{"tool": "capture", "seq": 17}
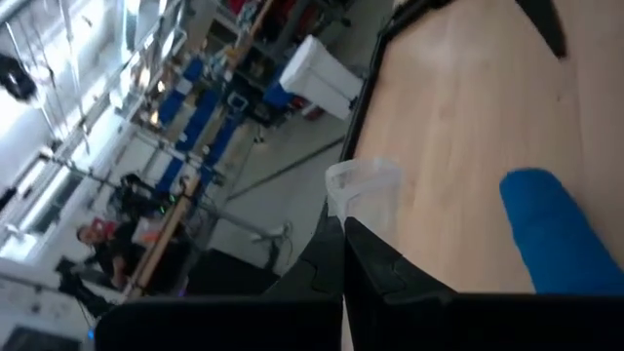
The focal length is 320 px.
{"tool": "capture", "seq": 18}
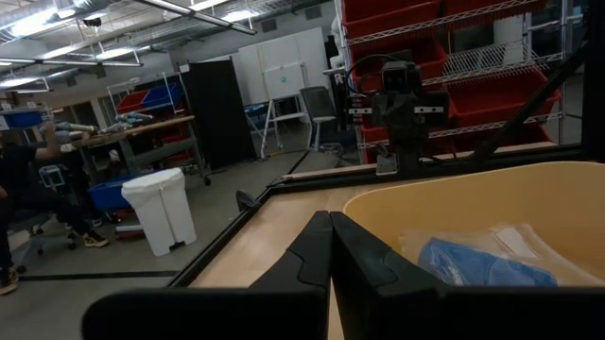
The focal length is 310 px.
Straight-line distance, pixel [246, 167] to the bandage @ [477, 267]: 4.42m.
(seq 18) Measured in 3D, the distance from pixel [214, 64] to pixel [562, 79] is 4.57m.
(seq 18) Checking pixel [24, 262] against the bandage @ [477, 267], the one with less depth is the bandage @ [477, 267].
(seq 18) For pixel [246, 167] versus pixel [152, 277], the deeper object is pixel [246, 167].
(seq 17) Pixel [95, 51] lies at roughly 4.61m from the camera.
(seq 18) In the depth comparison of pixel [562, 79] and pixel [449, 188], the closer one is pixel [449, 188].
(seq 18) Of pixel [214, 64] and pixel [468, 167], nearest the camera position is pixel [468, 167].
